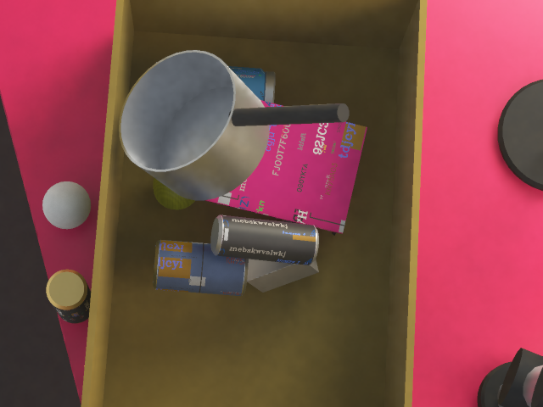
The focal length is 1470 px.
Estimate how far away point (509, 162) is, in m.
2.073
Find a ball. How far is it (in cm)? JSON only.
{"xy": [66, 205], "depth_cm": 198.2}
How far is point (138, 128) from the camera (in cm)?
190.7
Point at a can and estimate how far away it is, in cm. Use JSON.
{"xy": [69, 295], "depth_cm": 188.5}
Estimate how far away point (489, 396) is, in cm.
197.9
